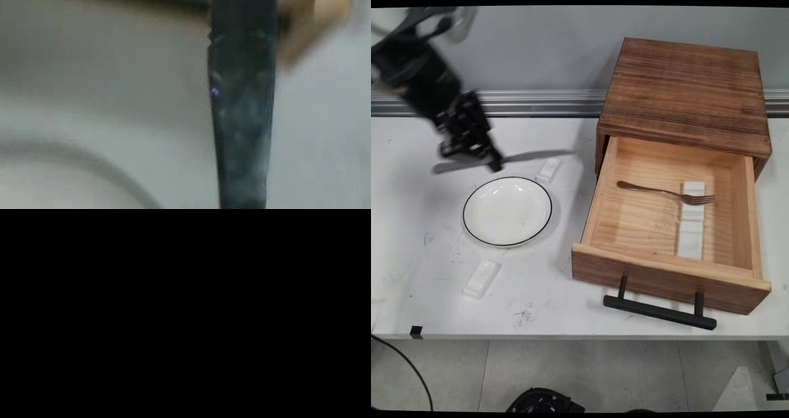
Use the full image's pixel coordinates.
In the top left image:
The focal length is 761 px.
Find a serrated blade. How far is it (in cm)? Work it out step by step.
Location: (247, 42)
Edges: (207, 59), (275, 62)
Size in pixels = √((275 - 207)² + (62 - 59)²) = 68 px
Real size ≈ 1.5 cm
Distance = focal length × real size / size in pixels = 761 × 1.5 / 68 = 16.8 cm
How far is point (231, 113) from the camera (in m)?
0.17
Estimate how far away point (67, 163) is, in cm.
42.8
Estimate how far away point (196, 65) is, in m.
0.45
